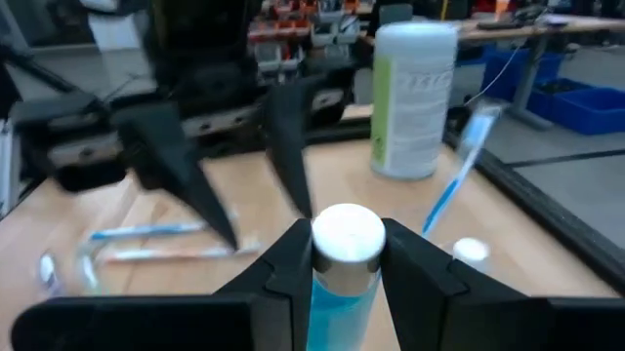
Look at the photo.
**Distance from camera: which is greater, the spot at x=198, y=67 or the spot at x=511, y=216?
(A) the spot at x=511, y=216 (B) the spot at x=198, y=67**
A

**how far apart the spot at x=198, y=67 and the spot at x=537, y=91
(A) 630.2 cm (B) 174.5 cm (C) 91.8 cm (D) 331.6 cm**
D

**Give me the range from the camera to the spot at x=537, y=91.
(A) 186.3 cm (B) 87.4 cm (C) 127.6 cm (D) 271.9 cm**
D

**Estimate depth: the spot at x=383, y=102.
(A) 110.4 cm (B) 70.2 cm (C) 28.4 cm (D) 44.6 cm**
D

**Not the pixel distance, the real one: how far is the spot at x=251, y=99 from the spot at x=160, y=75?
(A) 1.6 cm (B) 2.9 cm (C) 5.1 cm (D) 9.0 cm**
C

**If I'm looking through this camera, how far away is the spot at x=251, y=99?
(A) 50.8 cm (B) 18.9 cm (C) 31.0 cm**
B

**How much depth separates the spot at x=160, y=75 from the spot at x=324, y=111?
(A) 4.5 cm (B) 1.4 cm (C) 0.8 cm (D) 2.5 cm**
A

